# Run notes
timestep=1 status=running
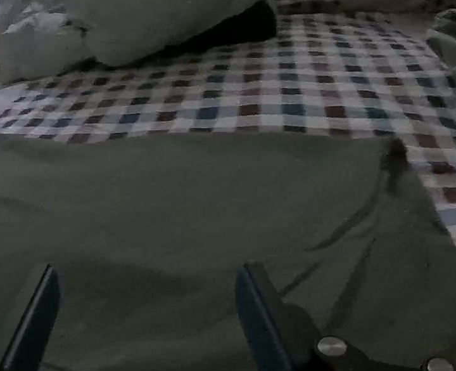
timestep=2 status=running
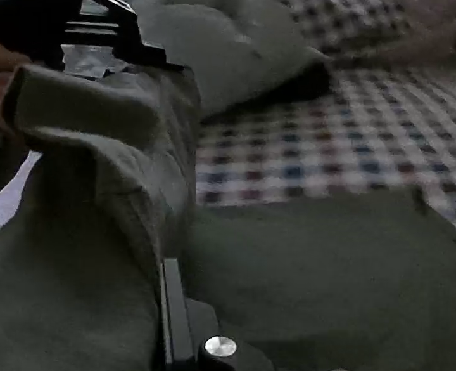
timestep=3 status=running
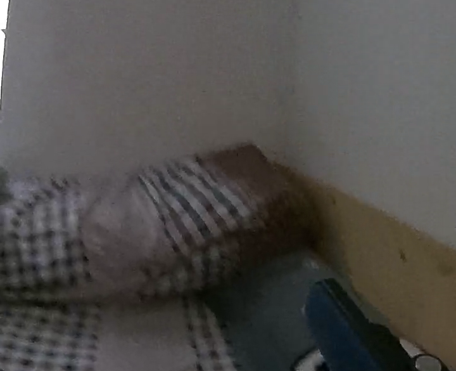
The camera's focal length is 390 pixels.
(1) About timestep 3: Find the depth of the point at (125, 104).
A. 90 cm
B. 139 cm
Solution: B. 139 cm
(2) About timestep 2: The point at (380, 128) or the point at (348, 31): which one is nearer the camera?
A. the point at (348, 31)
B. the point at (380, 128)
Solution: B. the point at (380, 128)
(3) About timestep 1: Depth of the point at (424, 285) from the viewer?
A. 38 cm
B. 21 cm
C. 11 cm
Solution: B. 21 cm
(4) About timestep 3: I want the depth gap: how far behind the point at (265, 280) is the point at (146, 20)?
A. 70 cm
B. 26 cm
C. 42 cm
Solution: B. 26 cm
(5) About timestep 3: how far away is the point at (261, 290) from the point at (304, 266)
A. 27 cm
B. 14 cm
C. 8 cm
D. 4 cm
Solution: B. 14 cm
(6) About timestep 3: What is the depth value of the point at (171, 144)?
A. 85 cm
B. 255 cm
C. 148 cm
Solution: C. 148 cm
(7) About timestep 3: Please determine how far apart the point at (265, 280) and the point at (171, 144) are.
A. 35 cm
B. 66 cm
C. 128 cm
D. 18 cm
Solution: B. 66 cm
